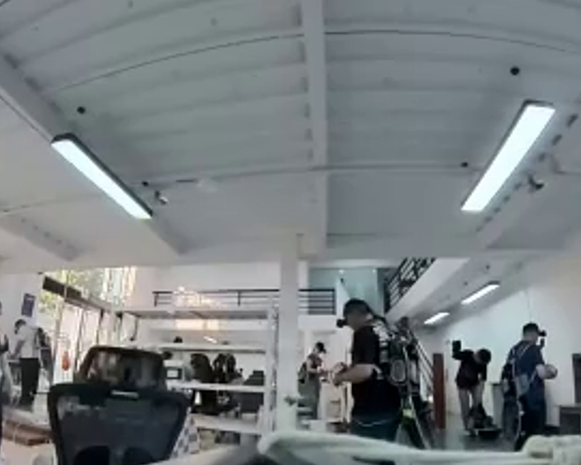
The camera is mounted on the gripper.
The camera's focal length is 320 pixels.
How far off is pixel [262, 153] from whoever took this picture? It's roughly 2.65 metres from the lens.
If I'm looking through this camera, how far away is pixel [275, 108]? It's about 2.24 metres away.
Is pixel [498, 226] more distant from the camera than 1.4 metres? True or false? True
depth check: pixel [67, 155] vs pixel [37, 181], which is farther Pixel [37, 181] lies farther out.
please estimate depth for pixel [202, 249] Roughly 4.09 metres.
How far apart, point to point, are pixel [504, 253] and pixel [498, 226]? 0.68 metres or so.
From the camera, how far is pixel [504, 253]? Approximately 3.81 metres.
